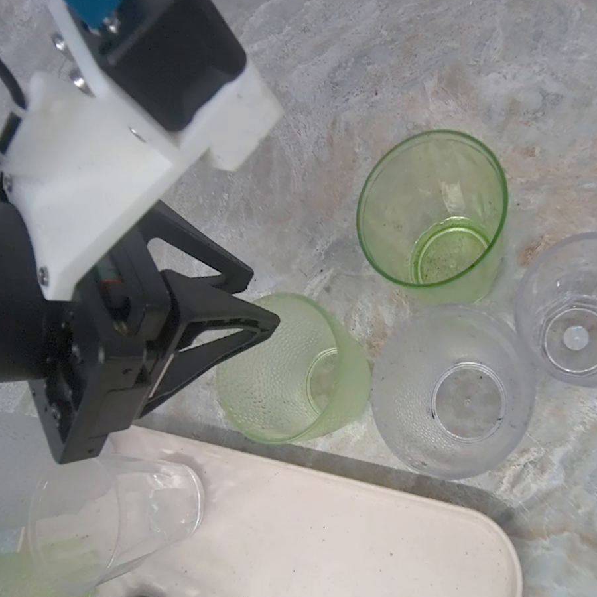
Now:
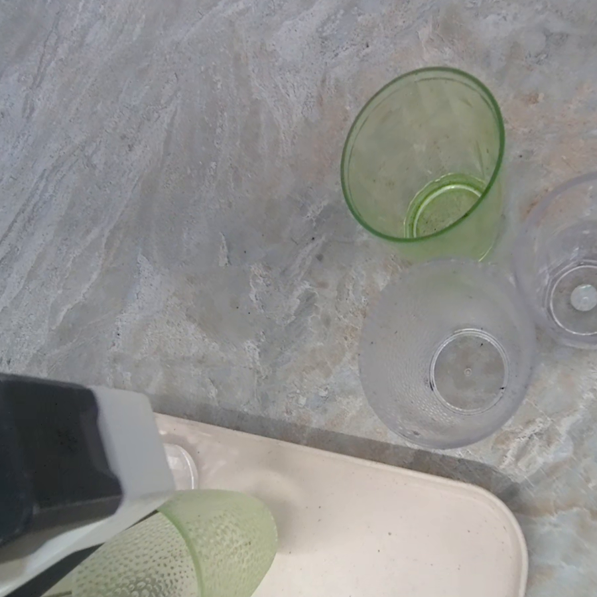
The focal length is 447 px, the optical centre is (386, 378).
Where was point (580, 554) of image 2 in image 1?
[571, 576]
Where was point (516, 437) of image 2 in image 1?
[512, 465]
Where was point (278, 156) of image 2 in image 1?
[289, 191]
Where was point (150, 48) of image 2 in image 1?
hidden
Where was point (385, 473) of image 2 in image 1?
[388, 496]
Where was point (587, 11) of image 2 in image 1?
[580, 75]
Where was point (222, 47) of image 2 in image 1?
hidden
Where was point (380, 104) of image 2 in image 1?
[393, 159]
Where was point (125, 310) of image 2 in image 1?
hidden
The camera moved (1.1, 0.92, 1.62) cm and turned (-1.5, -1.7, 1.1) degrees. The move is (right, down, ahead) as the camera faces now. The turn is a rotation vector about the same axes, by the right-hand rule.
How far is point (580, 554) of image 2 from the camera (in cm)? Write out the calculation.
In image 1: (571, 576)
Lens distortion: small, but non-square pixels can throw off triangulation
Depth by eye ≈ 22.9 cm
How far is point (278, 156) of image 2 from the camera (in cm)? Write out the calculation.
In image 1: (289, 191)
Lens distortion: small, but non-square pixels can throw off triangulation
Depth by eye ≈ 31.7 cm
